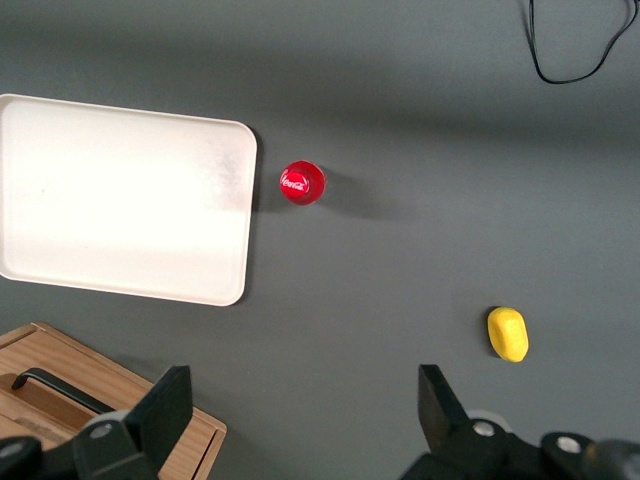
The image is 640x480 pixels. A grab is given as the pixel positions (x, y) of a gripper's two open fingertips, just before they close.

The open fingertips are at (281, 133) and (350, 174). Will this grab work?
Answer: No

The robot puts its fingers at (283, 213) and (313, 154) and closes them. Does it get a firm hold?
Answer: Yes

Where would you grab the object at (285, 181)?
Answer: [[300, 157], [307, 212]]

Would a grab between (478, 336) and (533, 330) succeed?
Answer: Yes

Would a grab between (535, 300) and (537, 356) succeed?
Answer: No

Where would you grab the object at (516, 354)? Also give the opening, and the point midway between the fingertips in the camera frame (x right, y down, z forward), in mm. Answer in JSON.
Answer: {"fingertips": [[483, 336], [528, 329]], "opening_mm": 66, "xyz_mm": [266, 136, 563]}

